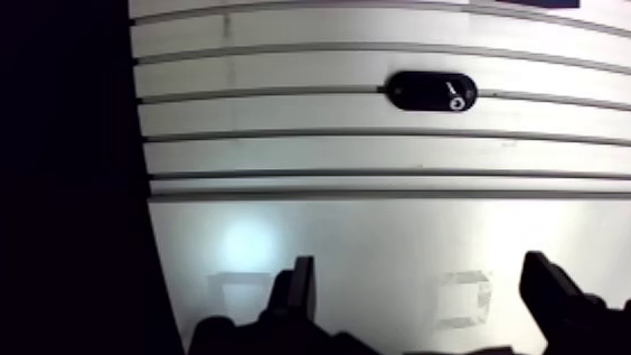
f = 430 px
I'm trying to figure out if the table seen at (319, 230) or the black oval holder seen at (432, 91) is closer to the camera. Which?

The black oval holder is closer to the camera.

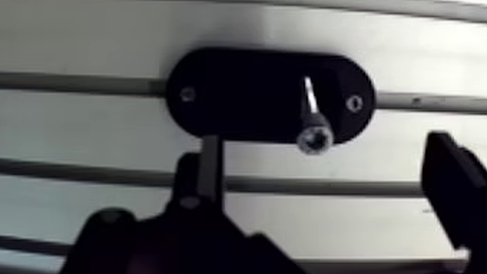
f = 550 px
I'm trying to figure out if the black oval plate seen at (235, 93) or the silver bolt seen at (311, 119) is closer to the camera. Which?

The silver bolt is closer to the camera.

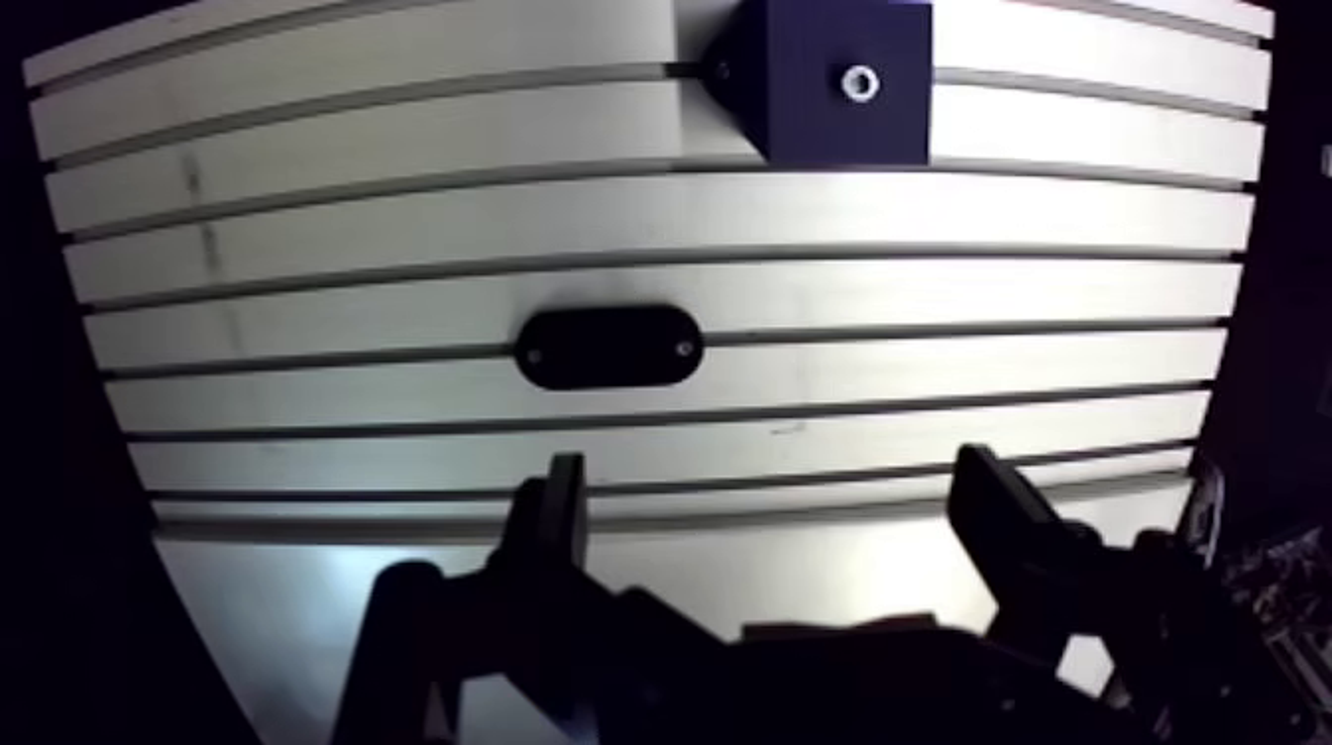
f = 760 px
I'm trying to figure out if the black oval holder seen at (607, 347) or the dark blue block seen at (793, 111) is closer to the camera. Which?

The dark blue block is closer to the camera.

